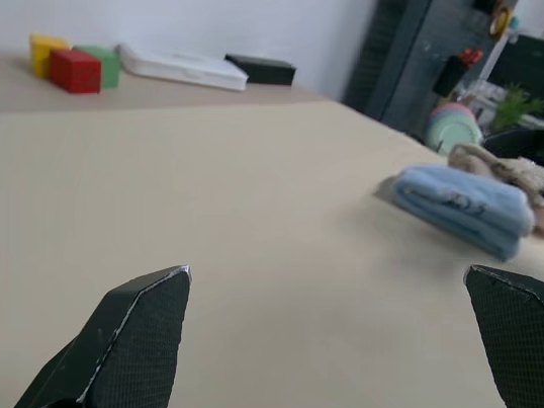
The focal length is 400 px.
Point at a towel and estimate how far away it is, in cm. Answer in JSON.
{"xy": [485, 212], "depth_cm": 43.6}
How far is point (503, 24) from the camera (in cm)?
149.0
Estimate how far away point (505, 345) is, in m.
0.084
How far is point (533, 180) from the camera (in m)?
0.527
